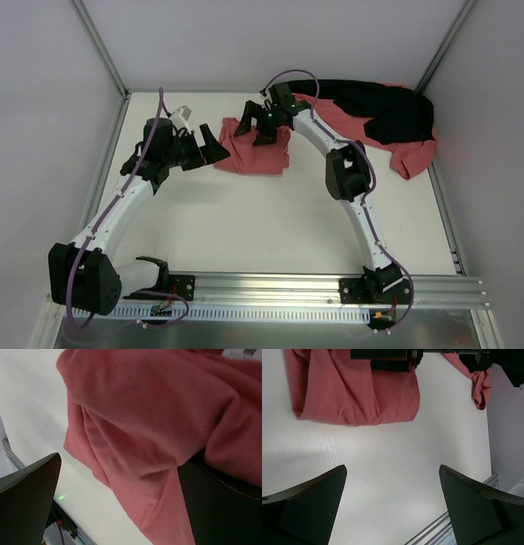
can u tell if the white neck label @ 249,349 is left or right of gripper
right
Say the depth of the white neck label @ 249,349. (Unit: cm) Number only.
11.6
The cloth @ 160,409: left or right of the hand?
right
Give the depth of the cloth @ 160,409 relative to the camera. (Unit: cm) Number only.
11.5
